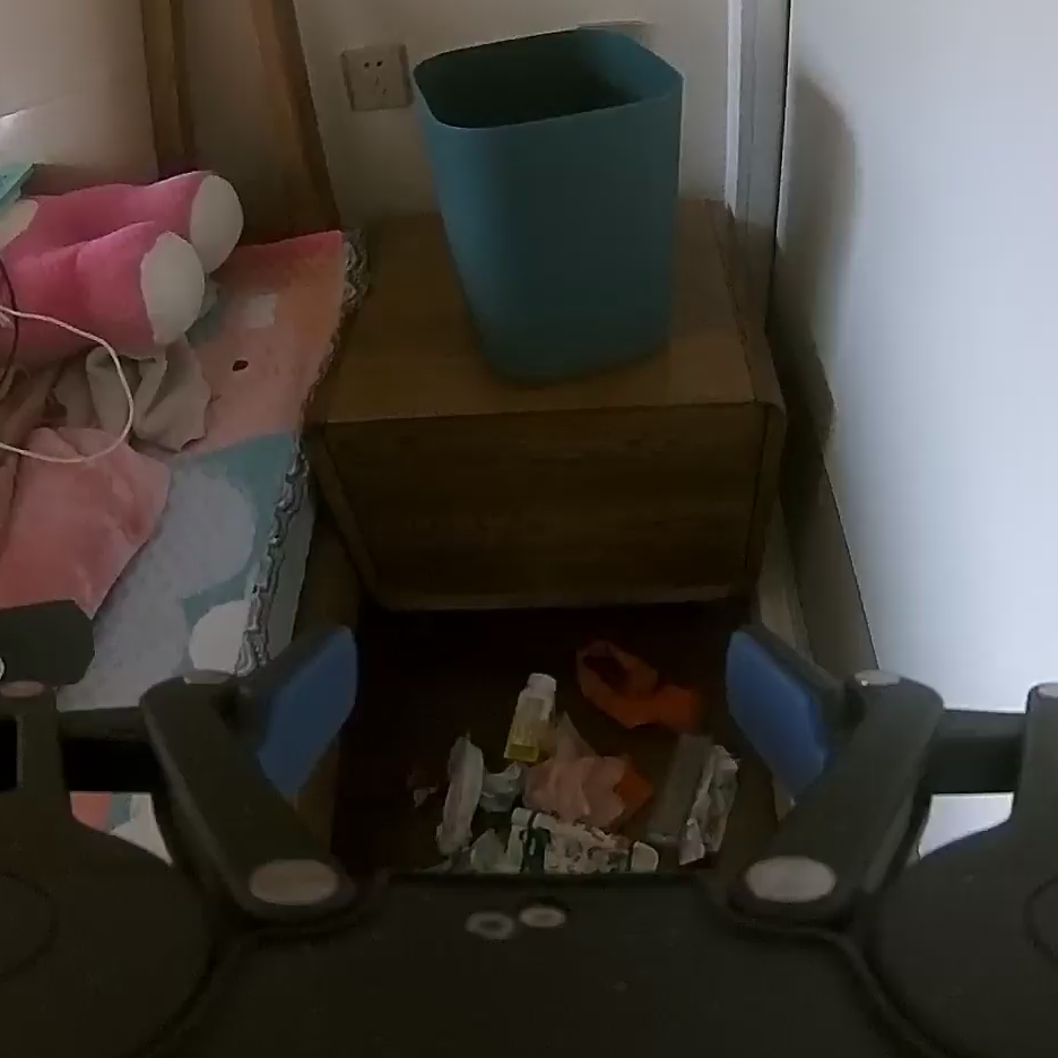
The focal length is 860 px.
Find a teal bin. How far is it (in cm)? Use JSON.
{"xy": [553, 140], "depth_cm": 62.7}
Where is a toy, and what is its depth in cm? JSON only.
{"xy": [113, 262], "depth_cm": 69.5}
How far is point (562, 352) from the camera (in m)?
0.80
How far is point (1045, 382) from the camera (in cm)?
43.2
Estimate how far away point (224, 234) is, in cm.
84.9
